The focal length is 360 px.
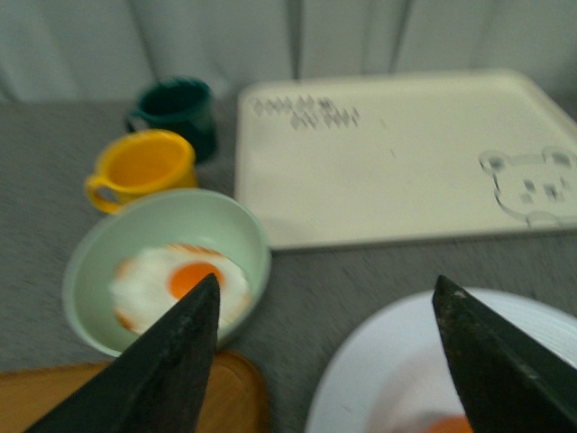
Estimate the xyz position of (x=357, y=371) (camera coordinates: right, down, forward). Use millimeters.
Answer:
(42, 90, 217)

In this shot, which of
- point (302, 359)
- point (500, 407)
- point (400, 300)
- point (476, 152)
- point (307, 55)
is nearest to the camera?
point (500, 407)

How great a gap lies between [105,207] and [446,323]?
314 mm

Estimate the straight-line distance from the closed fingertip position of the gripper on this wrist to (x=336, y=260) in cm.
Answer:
21.3

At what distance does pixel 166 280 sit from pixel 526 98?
0.50m

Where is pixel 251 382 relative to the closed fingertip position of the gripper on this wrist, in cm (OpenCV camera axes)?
(-3.4, 8.5, 12.9)

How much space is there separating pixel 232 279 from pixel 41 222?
21.8 centimetres

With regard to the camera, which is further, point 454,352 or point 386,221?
point 386,221

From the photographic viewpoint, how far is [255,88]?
0.48 meters

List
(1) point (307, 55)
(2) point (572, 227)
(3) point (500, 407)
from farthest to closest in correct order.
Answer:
(1) point (307, 55) → (2) point (572, 227) → (3) point (500, 407)

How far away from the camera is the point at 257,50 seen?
17.59 inches

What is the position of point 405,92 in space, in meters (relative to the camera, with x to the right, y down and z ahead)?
(0.158, -0.175, 0.484)

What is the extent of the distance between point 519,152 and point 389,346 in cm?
30.6

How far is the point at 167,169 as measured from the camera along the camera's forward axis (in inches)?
13.07

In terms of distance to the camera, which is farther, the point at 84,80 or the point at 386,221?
the point at 84,80

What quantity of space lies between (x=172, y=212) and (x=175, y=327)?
227 millimetres

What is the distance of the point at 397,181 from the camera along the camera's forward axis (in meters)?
0.37

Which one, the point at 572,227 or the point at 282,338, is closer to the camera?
the point at 282,338

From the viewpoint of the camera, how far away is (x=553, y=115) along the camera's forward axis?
44.5 centimetres

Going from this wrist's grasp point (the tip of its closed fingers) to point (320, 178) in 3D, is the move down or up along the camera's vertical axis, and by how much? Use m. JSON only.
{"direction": "up", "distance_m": 0.064}

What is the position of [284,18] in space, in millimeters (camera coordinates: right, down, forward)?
(-4, -237, 417)

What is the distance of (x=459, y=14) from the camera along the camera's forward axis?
415 mm

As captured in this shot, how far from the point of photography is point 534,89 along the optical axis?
47.2cm

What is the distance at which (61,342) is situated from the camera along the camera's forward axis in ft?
0.86

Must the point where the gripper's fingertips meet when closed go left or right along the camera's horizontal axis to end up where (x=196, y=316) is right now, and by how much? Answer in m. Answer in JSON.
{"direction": "left", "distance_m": 0.031}

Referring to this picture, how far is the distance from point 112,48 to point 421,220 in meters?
0.42

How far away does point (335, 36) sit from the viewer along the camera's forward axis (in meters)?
0.43
